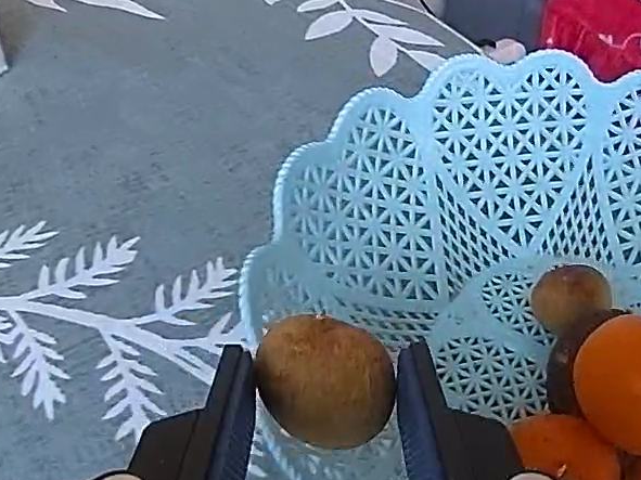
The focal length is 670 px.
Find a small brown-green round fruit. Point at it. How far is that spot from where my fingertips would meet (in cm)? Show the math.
Where the fingertips would meet: at (323, 369), depth ≈ 13.1 cm
Small brown-green round fruit: at (329, 380), depth ≈ 11.5 cm
Forward = object depth − fingertip depth = 11.5 − 13.1 = -1.6 cm
Right of the fingertips ≈ 0.1 cm
Down from the fingertips ≈ -0.2 cm
Total distance = √(forward² + right² + down²) = √((-1.6)² + 0.1² + (-0.2)²) = 1.6 cm
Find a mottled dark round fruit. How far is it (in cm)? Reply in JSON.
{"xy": [563, 400], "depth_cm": 17.9}
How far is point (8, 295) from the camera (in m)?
0.225
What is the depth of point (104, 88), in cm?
31.6
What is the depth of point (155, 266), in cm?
24.3
